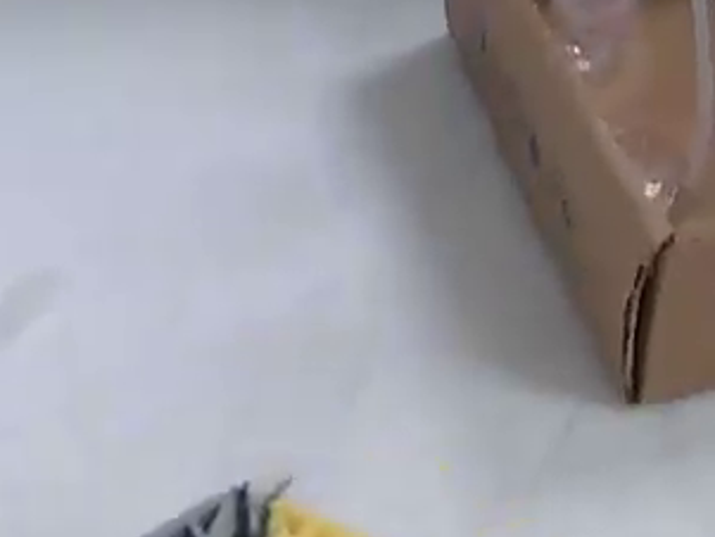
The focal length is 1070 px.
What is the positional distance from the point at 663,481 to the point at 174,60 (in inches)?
9.55

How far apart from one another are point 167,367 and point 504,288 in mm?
103

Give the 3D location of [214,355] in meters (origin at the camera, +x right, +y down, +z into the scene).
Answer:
(-0.042, 0.026, 0.313)

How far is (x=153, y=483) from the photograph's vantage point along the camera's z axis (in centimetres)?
28.5

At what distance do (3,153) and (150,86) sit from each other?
2.35 inches

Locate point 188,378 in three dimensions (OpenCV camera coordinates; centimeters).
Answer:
(-4.9, 3.2, 30.8)

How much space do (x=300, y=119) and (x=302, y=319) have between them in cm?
9.3

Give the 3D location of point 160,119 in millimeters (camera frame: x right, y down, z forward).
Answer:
(-71, -54, 388)

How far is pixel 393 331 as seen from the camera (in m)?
0.314

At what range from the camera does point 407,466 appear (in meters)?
0.282

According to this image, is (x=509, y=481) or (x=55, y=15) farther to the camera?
(x=55, y=15)

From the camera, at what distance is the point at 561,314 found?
1.035ft

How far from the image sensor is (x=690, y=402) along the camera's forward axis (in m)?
0.289

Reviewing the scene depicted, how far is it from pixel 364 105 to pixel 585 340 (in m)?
0.128

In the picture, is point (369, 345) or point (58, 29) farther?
point (58, 29)

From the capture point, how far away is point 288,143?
1.229ft

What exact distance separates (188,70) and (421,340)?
0.520ft

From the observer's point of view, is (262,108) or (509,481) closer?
(509,481)

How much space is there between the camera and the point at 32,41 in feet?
1.387

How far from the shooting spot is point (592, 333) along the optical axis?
0.309m

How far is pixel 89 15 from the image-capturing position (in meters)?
0.435
